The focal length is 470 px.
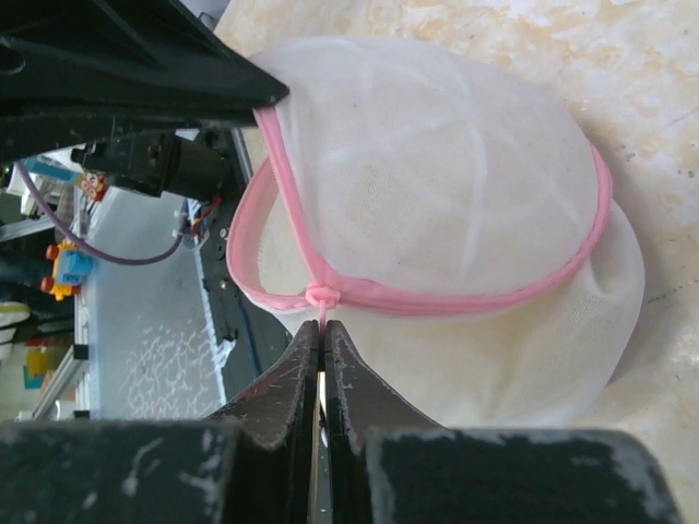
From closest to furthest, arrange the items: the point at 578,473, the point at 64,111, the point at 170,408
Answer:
the point at 578,473 < the point at 64,111 < the point at 170,408

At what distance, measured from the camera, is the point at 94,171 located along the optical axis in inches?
17.01

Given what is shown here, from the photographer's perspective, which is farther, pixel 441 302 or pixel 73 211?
pixel 73 211

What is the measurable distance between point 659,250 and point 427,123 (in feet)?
0.429

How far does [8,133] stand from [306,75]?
97 millimetres

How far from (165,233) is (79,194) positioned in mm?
544

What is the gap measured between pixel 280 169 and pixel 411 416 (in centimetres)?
9.9

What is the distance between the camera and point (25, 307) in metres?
2.591

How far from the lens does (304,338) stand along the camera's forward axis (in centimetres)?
12.3

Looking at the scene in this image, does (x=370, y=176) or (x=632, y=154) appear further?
(x=632, y=154)

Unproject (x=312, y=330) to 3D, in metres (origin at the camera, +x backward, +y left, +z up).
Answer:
(-0.131, 0.010, -0.019)

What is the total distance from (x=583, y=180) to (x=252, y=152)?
1.273 ft

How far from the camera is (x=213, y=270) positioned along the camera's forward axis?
519 mm

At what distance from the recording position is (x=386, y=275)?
0.158m

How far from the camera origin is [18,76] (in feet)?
0.421

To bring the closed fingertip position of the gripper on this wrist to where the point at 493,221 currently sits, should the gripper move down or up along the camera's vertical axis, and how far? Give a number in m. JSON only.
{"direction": "up", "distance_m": 0.037}

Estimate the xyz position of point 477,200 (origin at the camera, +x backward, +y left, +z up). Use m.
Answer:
(-0.174, -0.047, 0.023)

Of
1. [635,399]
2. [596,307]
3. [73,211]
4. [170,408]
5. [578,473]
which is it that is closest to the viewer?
[578,473]

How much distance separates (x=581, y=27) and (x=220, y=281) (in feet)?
1.278

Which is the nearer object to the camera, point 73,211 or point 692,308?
point 692,308

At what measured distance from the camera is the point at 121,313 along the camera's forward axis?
0.712 metres

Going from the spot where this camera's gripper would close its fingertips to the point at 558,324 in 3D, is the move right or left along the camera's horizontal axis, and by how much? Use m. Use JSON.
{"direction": "right", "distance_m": 0.093}

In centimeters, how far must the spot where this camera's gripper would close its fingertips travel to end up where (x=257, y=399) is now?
6.4

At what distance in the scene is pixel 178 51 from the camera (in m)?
0.155

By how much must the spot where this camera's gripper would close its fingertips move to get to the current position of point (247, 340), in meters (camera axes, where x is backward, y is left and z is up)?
(-0.298, 0.089, -0.053)

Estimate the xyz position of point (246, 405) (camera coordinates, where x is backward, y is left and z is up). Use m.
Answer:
(-0.082, 0.018, -0.025)

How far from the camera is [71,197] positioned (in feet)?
3.770
